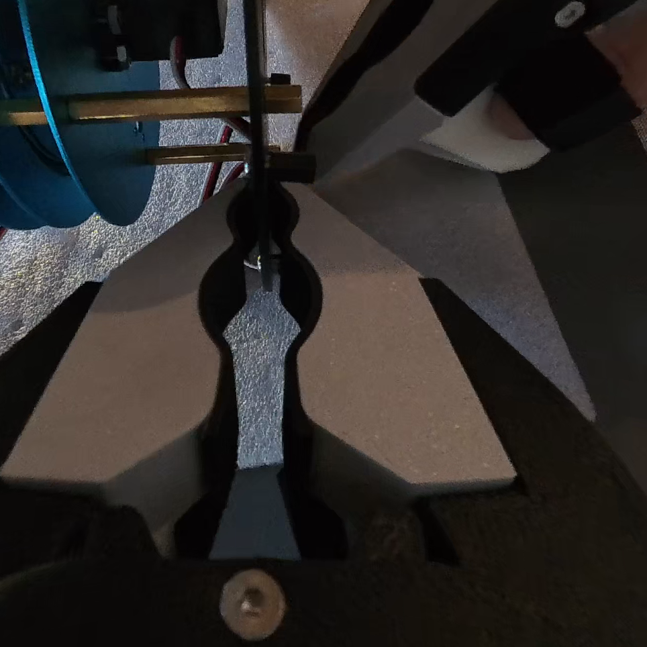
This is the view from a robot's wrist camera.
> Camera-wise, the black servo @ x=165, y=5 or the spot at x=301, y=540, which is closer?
The black servo @ x=165, y=5
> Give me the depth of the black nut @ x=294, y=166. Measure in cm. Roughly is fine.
12 centimeters
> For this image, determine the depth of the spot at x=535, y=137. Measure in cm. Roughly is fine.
16 centimeters
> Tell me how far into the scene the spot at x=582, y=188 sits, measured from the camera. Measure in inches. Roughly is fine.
7 inches
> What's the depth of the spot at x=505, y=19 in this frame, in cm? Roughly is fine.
11 centimeters
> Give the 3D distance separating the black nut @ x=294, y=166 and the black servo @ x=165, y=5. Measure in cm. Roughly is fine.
5 centimeters
